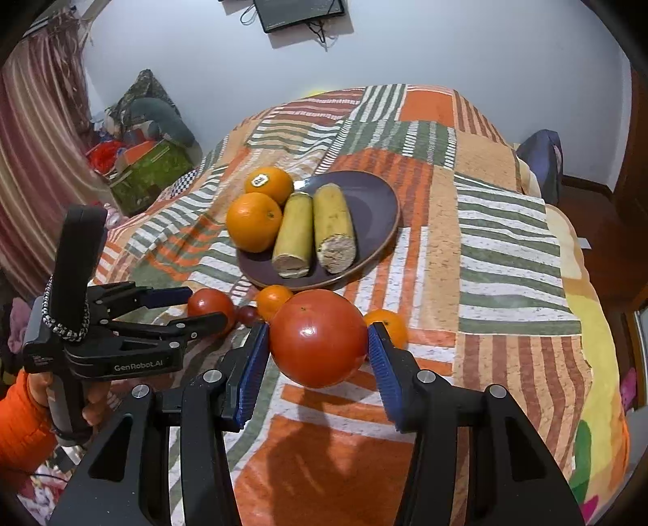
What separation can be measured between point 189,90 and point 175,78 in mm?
144

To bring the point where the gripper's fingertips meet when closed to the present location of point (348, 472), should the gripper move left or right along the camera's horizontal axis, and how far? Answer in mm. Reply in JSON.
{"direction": "right", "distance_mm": 19}

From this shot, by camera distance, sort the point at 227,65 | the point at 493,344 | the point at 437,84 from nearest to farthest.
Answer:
the point at 493,344 → the point at 437,84 → the point at 227,65

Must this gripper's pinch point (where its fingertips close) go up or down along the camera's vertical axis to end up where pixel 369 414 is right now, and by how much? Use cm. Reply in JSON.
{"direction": "down", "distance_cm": 5.5}

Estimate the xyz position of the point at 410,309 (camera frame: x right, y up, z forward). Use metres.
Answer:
(0.075, -0.033, 0.191)

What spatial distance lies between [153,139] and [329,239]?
1.629 metres

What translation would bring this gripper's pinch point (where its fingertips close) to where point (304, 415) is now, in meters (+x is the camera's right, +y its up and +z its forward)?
(-0.009, -0.063, 0.018)

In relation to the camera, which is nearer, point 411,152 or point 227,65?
point 411,152

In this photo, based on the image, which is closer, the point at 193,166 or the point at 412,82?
the point at 412,82

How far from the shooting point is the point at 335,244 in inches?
8.20

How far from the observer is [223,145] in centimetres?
55.1

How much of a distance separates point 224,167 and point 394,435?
563 mm

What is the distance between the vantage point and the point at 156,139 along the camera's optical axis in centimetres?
119.2

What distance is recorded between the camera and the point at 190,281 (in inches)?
10.88

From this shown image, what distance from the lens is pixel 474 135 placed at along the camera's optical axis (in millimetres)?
346

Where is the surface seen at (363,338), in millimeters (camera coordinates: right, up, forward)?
(21, -33, 112)

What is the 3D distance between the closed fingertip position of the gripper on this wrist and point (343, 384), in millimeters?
50

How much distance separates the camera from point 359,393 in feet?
0.481

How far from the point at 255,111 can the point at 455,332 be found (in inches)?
57.96

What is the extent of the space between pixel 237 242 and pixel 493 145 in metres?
0.453

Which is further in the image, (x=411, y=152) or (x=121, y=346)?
(x=411, y=152)

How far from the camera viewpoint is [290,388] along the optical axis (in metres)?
0.163

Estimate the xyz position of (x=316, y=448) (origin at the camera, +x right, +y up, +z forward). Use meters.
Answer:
(0.000, -0.116, 0.131)

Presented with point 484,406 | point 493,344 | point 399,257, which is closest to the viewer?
point 484,406

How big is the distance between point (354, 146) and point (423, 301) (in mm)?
312

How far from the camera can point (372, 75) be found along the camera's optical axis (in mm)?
935

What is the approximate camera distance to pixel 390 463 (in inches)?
4.54
